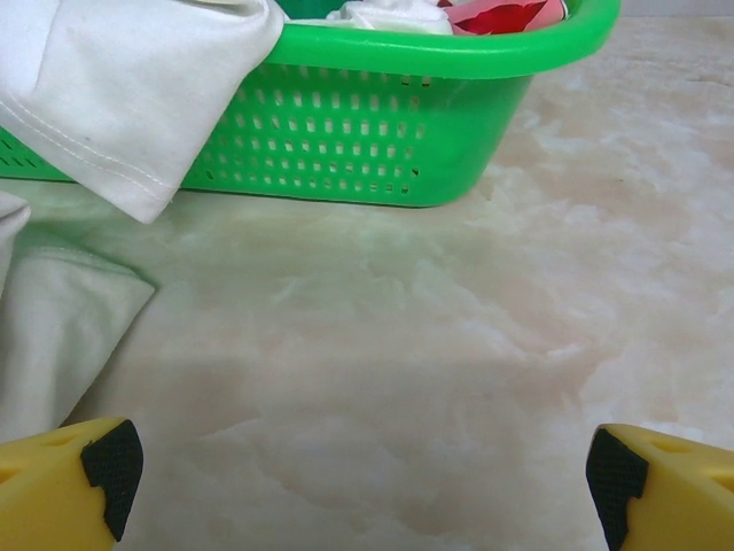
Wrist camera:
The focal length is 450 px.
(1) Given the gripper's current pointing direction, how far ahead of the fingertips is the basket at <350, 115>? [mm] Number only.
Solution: 114
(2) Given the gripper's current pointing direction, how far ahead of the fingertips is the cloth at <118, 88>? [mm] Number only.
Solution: 78
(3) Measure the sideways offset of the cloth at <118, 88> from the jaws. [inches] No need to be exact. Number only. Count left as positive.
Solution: 3
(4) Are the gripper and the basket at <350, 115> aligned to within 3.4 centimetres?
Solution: Nope
